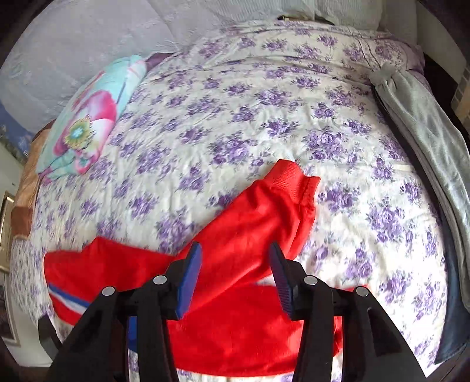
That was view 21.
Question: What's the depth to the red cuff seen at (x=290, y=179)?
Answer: 23.0 centimetres.

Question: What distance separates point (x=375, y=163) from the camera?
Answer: 23.3 centimetres.

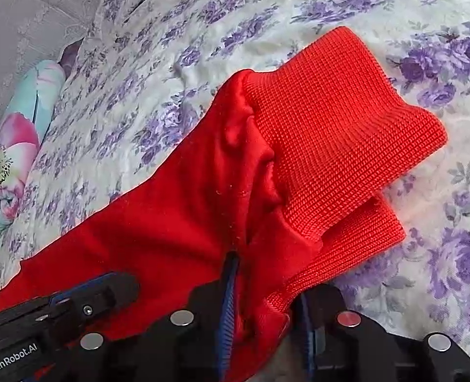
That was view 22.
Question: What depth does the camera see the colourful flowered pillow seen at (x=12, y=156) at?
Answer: 47.2 centimetres.

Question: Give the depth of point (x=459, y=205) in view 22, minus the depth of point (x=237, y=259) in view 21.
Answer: -12.5 centimetres.

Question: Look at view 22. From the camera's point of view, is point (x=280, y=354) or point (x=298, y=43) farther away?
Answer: Point (x=298, y=43).

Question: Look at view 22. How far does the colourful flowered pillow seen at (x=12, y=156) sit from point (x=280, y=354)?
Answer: 60.7 centimetres.

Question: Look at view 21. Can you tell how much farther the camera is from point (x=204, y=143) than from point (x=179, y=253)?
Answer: 7.9 centimetres.

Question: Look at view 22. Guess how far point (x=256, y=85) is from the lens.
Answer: 11.3 centimetres.

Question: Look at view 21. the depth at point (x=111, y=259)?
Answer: 23.8 centimetres.

